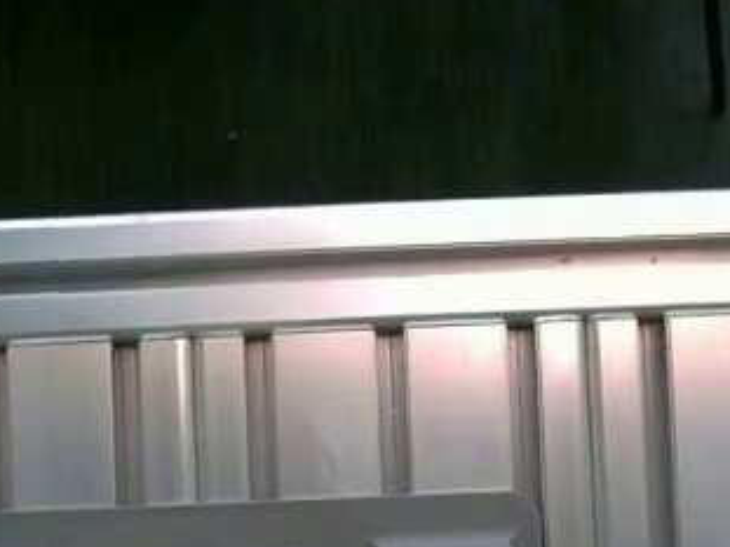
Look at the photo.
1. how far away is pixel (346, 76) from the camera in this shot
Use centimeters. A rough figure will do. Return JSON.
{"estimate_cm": 115}
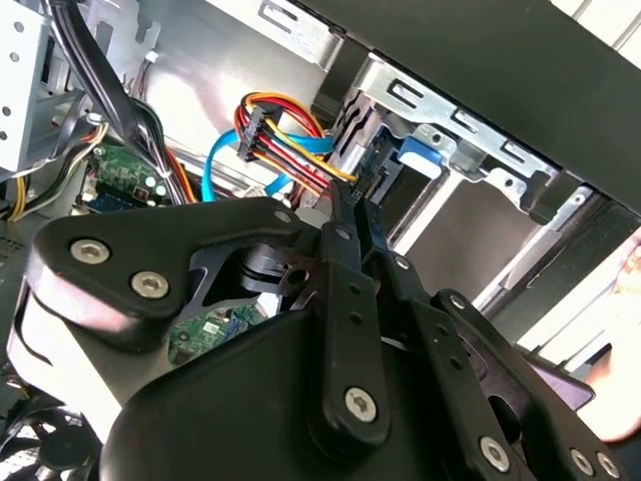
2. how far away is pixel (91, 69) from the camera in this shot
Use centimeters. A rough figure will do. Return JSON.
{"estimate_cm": 17}
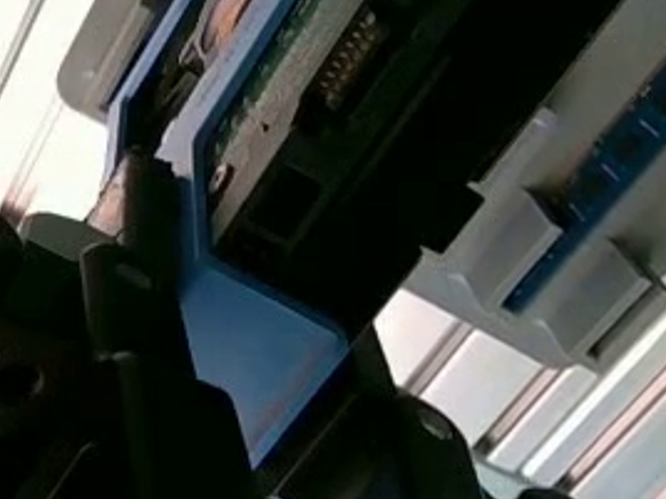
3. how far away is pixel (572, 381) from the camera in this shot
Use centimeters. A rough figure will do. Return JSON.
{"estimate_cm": 38}
